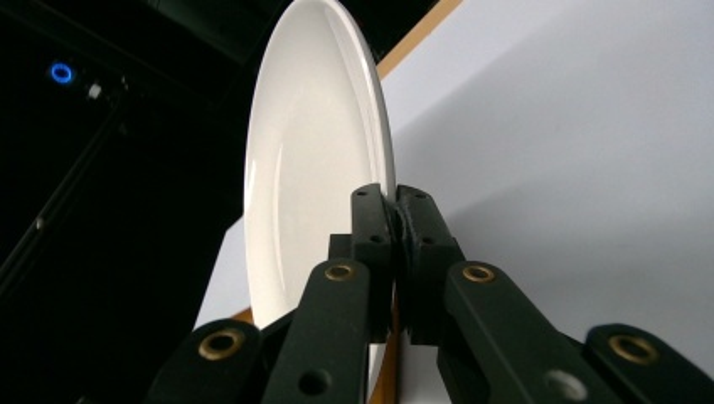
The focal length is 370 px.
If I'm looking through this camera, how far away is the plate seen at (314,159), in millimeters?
213 mm
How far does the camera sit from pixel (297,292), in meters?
0.222 m
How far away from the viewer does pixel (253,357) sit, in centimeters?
5.5 cm
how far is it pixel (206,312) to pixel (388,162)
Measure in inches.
25.9 in
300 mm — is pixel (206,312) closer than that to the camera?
nope
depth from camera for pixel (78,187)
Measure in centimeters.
121.5 cm
